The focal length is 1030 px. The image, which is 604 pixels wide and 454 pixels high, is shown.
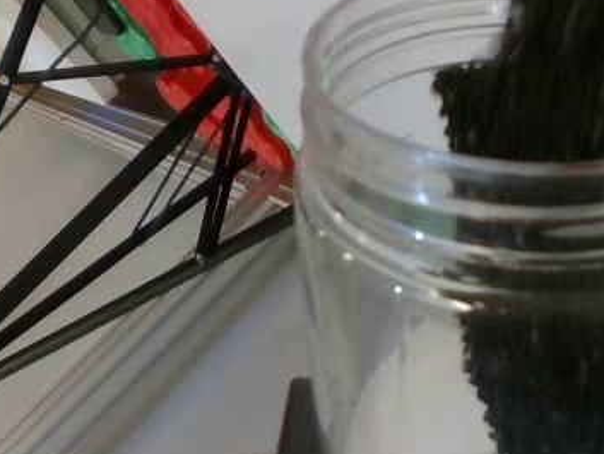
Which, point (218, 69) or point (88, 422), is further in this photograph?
point (88, 422)

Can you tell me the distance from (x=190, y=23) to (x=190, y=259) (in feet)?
0.887

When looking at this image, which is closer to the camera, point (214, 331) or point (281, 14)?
point (281, 14)

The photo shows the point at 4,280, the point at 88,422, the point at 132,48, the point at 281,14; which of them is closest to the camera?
the point at 281,14

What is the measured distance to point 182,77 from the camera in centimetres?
122.7

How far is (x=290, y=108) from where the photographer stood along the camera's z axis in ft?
2.636

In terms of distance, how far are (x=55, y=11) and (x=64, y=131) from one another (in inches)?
32.90

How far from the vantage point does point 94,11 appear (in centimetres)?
121.0

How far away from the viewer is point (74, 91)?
1452mm

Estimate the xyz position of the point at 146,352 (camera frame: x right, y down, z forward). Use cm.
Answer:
(-17.4, 14.0, 115.3)

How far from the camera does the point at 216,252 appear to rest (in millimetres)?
870

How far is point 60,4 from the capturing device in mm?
1264

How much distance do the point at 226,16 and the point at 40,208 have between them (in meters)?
1.249

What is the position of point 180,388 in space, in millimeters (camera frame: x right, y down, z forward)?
(-135, 179, 1145)

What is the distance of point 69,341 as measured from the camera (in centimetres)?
86.7

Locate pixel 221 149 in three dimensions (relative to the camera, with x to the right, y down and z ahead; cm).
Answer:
(-7.3, -7.0, 94.2)

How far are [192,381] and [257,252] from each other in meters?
0.167

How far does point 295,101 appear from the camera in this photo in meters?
0.778

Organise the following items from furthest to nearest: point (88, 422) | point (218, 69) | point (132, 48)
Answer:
point (132, 48) > point (88, 422) > point (218, 69)

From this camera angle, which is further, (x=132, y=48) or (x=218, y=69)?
(x=132, y=48)

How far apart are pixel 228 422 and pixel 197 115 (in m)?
0.312

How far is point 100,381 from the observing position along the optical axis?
1140mm

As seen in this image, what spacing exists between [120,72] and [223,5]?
9.74 inches
